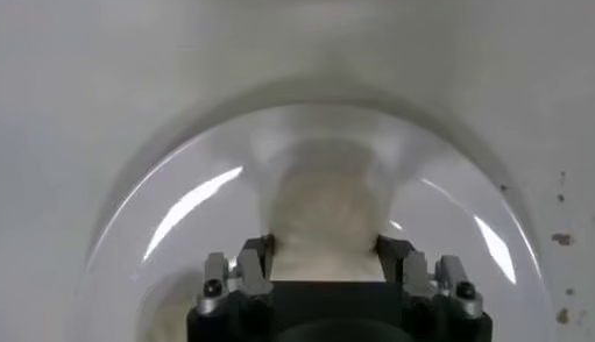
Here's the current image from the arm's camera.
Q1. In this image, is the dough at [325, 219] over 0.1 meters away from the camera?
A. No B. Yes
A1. B

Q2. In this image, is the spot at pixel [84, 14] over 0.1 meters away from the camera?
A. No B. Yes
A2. B

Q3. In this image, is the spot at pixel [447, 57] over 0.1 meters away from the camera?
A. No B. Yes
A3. B

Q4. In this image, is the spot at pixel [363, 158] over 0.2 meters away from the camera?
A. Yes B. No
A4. A

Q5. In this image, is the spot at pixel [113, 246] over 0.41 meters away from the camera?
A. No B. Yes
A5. A

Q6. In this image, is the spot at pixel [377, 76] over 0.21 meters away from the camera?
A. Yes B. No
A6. A

